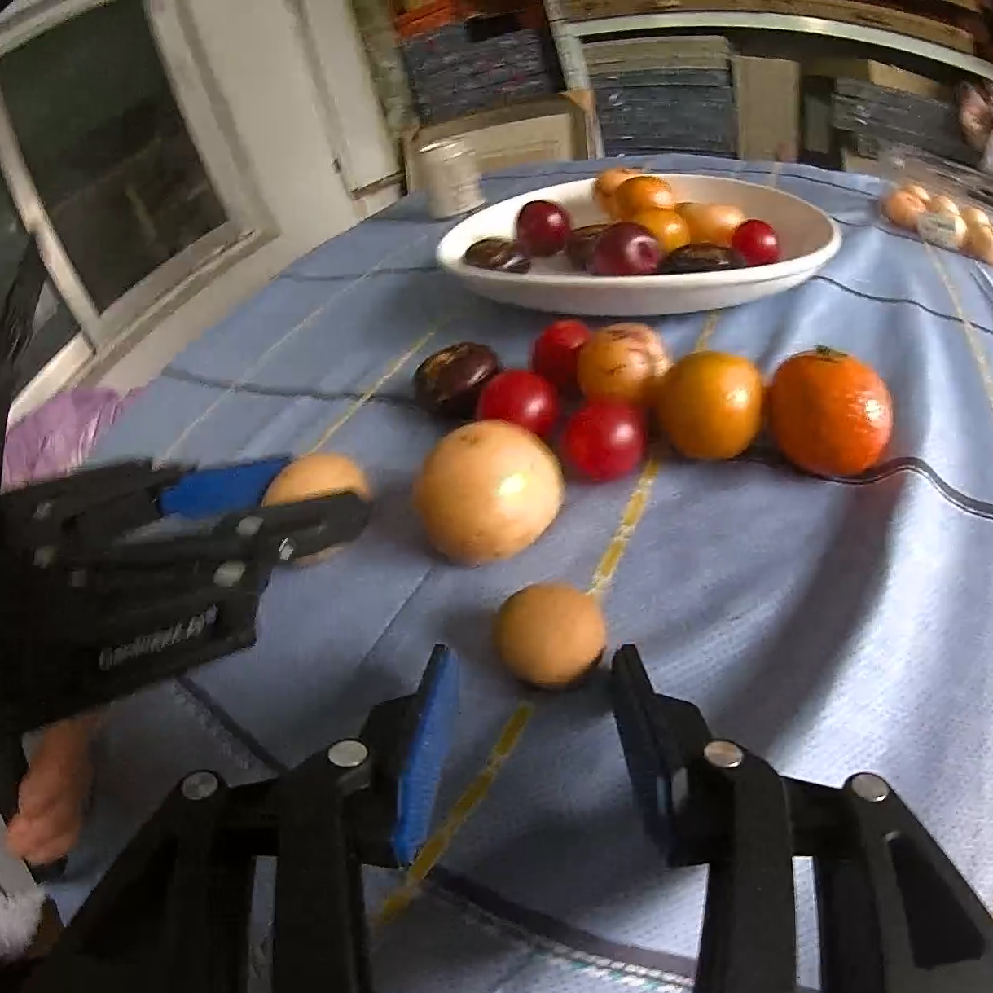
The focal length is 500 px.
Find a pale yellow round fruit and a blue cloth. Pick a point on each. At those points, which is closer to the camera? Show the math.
Pale yellow round fruit: pixel (487, 490), depth ≈ 14.1 cm
Blue cloth: pixel (889, 623), depth ≈ 11.0 cm
Depths: 11.0 < 14.1
Answer: blue cloth
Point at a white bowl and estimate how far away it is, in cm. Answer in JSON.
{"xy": [808, 233], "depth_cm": 23.8}
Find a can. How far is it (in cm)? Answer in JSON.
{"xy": [450, 174], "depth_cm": 42.3}
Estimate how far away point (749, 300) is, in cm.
20.7
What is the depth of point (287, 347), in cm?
32.8
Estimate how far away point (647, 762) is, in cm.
7.7
